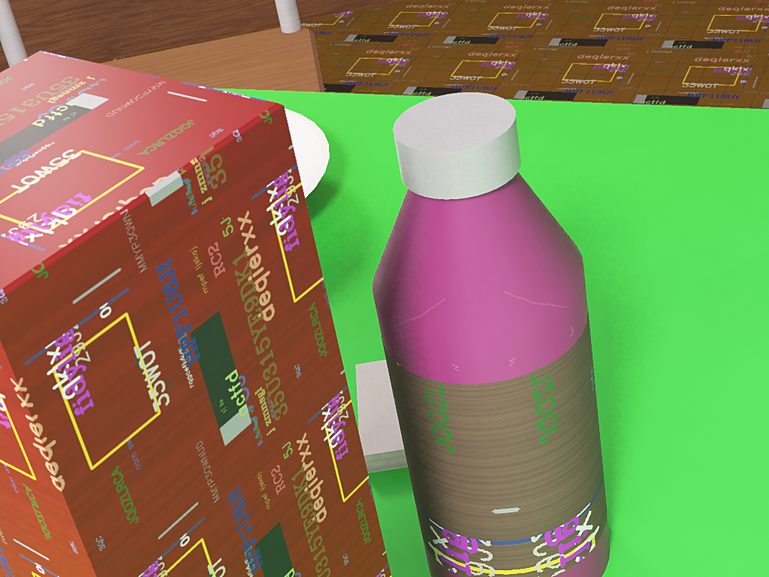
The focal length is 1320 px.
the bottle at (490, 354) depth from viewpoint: 32.6 cm
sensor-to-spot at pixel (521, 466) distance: 34.7 cm
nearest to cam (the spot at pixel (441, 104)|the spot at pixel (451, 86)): the spot at pixel (441, 104)
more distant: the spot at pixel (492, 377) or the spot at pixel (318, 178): the spot at pixel (318, 178)
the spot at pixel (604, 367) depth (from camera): 46.8 cm
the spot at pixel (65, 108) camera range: 25.2 cm
